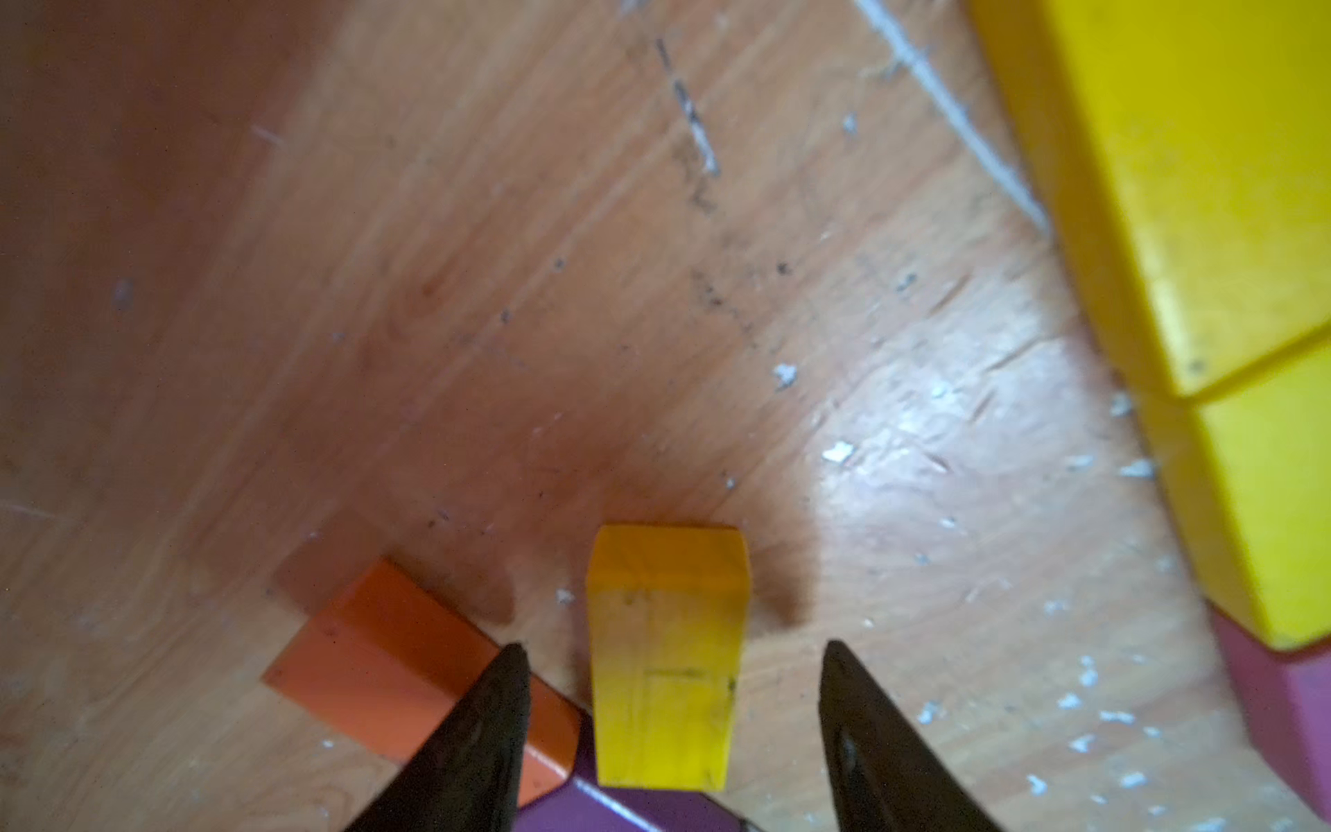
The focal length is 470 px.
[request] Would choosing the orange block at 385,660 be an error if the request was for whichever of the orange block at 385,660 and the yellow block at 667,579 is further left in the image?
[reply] no
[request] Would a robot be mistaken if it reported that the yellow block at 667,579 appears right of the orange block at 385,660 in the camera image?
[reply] no
